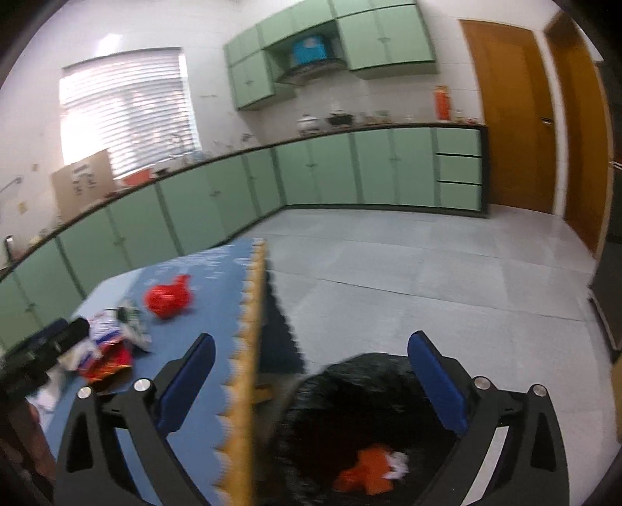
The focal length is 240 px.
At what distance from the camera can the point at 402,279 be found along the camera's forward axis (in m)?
1.17

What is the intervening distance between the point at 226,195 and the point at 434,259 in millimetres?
1789

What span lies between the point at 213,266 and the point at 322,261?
105.8 centimetres

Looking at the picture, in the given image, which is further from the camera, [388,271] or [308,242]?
[308,242]

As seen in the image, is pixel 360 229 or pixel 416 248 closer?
pixel 416 248

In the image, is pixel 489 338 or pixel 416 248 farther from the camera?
pixel 416 248

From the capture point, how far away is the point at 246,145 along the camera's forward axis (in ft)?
8.89

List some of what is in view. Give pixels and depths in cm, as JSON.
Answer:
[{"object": "red bag", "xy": [169, 298], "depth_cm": 32.1}, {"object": "black bin bag", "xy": [366, 413], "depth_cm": 40.9}]

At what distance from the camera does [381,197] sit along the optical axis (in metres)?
2.08

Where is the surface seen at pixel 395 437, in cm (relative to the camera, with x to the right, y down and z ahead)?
(18.8, 38.2, 40.6)

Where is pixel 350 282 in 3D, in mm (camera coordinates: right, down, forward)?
(204, 90, 1232)

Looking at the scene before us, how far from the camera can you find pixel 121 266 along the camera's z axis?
1311 millimetres

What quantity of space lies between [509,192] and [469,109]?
929 mm

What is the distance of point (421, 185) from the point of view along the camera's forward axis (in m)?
1.81

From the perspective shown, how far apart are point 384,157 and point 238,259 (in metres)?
1.85

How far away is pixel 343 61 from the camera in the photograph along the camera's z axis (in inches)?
64.86

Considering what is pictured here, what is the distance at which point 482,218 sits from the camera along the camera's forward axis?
1.64 m

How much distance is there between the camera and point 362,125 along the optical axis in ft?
6.30
